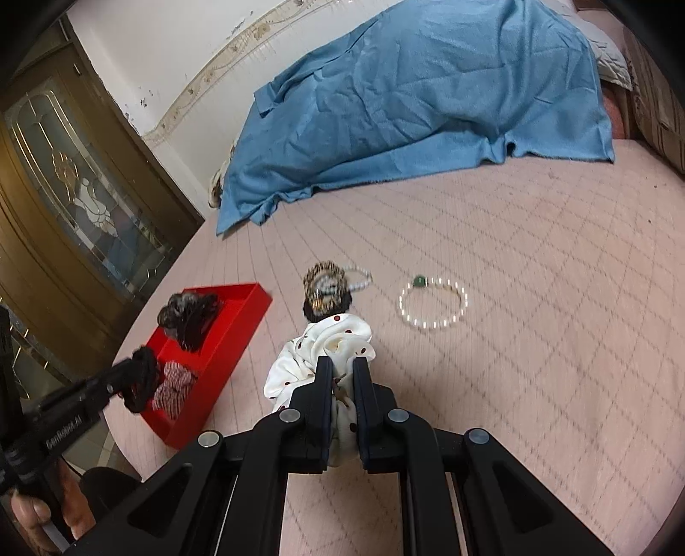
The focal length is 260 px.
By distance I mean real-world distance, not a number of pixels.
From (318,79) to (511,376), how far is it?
0.74 meters

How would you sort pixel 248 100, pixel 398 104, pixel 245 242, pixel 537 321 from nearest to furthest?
pixel 537 321 < pixel 398 104 < pixel 245 242 < pixel 248 100

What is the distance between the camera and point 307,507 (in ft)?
0.49

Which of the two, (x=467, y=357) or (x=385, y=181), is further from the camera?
(x=385, y=181)

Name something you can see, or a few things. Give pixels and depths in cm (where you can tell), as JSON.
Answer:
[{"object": "pearl bracelet", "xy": [433, 304]}, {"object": "white dotted scrunchie", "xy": [326, 347], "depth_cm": 13.0}]

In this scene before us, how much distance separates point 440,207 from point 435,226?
0.04 metres

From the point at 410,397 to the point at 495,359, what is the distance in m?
0.07

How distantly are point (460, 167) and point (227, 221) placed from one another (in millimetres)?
577

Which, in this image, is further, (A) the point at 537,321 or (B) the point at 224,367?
(B) the point at 224,367

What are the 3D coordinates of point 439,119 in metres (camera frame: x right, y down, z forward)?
(0.181, -0.316, 0.371)

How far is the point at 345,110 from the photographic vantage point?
42.2 cm

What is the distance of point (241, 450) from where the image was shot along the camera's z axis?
6.4cm

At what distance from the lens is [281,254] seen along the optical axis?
0.43 m

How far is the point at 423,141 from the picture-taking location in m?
0.41

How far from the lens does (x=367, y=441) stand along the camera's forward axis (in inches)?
2.80

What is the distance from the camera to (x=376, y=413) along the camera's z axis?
8.1cm

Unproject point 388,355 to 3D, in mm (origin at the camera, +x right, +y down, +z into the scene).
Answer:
(43, 52, 221)

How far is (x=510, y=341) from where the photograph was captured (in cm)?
17.4
